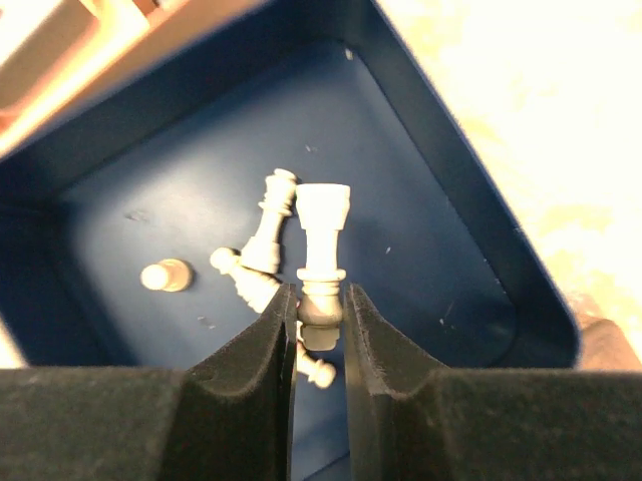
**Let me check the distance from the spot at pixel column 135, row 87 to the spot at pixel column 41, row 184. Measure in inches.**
I'd say 2.7 in.

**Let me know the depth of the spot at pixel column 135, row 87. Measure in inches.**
Its depth is about 6.7 in.

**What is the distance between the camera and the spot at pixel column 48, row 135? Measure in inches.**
I'd estimate 6.5 in.

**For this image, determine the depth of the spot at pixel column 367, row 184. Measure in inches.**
About 8.5 in from the camera.

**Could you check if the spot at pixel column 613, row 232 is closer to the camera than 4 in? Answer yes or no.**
no

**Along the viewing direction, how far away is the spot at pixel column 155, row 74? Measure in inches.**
Close to 6.7 in.

